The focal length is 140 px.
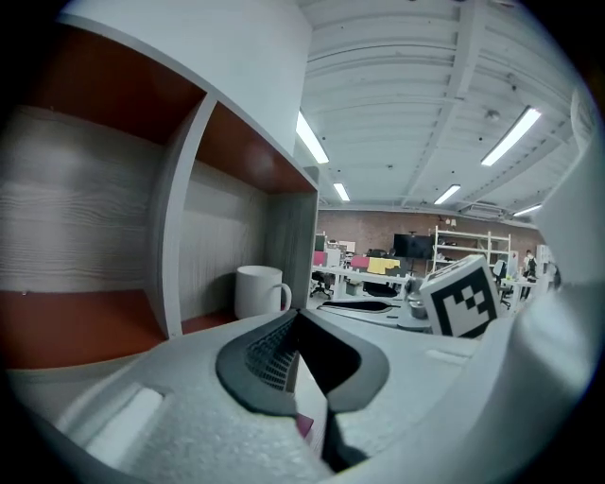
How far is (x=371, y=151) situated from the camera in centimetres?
215.9

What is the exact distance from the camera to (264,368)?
6.4 centimetres

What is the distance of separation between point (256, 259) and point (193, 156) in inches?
10.91

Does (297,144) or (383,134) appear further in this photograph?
(297,144)

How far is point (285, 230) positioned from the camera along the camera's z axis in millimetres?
329

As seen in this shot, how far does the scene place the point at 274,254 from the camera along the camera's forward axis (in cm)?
33.9

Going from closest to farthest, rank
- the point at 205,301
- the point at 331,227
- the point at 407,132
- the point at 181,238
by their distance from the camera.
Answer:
the point at 181,238 < the point at 205,301 < the point at 407,132 < the point at 331,227

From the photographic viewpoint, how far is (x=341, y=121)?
1626 millimetres

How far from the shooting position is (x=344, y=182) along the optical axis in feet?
11.645

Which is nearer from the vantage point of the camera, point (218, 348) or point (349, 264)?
point (218, 348)

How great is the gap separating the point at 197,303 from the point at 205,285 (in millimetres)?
35

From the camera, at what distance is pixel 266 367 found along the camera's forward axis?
0.066 metres

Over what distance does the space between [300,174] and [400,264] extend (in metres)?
2.188

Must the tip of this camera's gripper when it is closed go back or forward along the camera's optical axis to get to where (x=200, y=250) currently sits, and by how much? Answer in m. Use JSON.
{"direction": "forward", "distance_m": 0.101}

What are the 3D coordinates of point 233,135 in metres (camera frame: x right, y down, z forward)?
(-0.077, -0.121, 0.134)

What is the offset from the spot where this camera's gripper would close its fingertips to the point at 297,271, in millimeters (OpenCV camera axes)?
(-15, 16, 200)

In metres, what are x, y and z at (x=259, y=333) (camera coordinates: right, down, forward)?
(-0.024, 0.054, 0.072)

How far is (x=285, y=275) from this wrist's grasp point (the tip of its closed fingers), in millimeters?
218

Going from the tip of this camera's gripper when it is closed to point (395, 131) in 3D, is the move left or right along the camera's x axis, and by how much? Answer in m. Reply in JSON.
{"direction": "right", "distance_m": 1.392}

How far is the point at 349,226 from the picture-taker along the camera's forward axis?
4627 mm

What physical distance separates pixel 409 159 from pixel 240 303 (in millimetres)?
3273

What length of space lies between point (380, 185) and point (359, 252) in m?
2.200

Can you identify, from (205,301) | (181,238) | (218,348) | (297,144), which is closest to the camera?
(218,348)

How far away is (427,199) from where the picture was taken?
128.60 inches

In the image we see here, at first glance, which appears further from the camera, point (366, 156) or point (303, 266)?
point (366, 156)

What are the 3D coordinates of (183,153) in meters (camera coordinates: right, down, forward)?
(-0.082, -0.061, 0.074)

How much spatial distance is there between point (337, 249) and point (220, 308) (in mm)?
2305
